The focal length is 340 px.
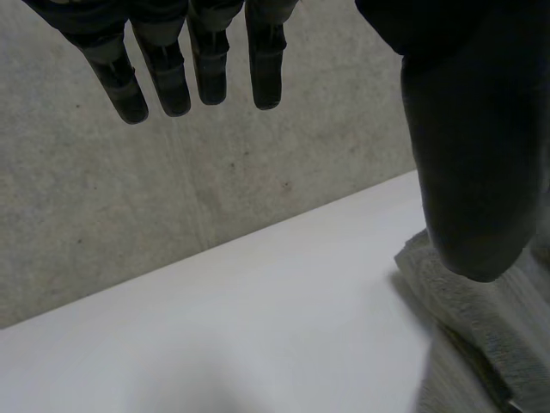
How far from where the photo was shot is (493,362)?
10.23 inches

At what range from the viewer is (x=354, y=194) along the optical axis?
2.758ft

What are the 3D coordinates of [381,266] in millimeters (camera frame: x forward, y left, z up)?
(449, -141, -76)

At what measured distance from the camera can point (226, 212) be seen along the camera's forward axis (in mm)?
708

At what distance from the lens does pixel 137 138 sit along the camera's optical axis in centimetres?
60.7

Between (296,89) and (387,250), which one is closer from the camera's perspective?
(387,250)

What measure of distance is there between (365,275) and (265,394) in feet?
0.693

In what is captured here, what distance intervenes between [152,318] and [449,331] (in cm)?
36.8

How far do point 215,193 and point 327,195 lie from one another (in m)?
0.283

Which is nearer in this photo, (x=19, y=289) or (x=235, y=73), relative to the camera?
(x=19, y=289)

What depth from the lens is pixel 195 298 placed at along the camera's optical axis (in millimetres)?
493

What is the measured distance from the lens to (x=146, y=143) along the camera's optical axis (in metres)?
0.616

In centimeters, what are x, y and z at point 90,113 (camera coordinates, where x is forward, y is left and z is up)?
(56.8, 31.4, 16.3)

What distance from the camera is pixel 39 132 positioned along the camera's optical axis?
1.769ft

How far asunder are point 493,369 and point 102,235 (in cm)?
59.7

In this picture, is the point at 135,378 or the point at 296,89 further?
the point at 296,89

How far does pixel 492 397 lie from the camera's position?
0.236 m

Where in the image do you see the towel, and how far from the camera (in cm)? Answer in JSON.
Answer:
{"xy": [481, 353], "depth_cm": 27.2}
